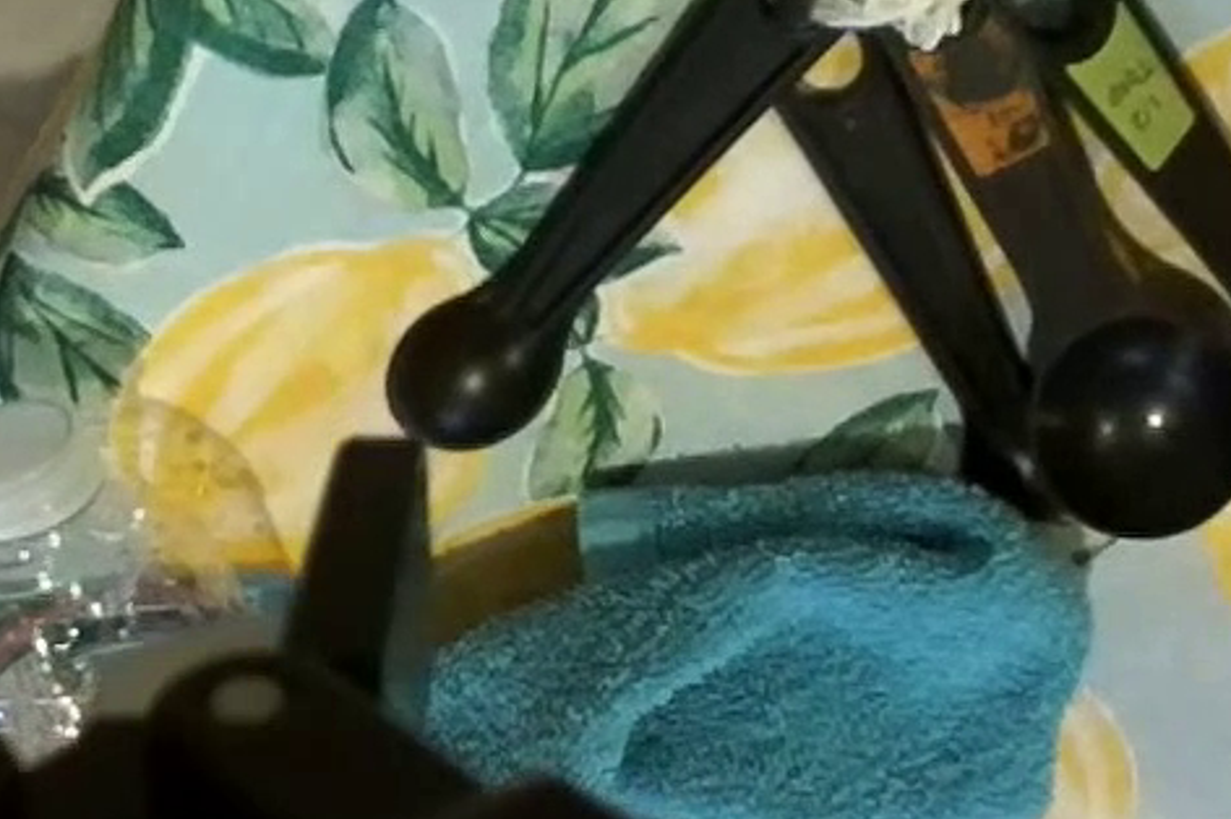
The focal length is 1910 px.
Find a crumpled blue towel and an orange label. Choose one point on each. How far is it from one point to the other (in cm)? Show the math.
Crumpled blue towel: at (801, 671), depth: about 36.2 cm
Orange label: at (989, 126), depth: about 32.4 cm
Gap in the image plane: about 10.4 cm
Depth gap = 36.2 - 32.4 = 3.8 cm
Straight-line distance = sqrt(gap in the image plane^2 + depth gap^2) = sqrt(10.4^2 + 3.8^2) = 11.1 cm
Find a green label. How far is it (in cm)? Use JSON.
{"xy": [1133, 87], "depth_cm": 32.0}
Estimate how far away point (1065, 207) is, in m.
0.33
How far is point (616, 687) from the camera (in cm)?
34.3
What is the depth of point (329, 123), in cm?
33.3
